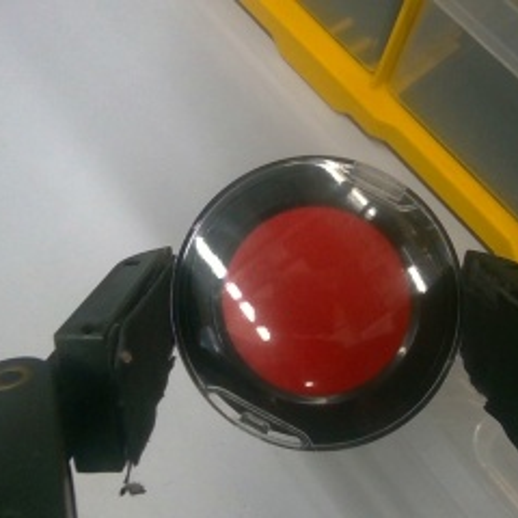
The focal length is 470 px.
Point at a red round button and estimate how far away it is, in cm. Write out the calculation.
Location: (316, 301)
Endpoints: (232, 260), (401, 345)
Size in the image = sqrt((401 - 232)^2 + (345 - 260)^2) = 189 px
True size: about 3.4 cm
Depth = focal length * true size / size in the image = 470 * 3.4 / 189 = 8.5 cm
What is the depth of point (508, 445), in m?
0.21
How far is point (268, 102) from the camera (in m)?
0.26
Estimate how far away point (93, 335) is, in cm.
6.5
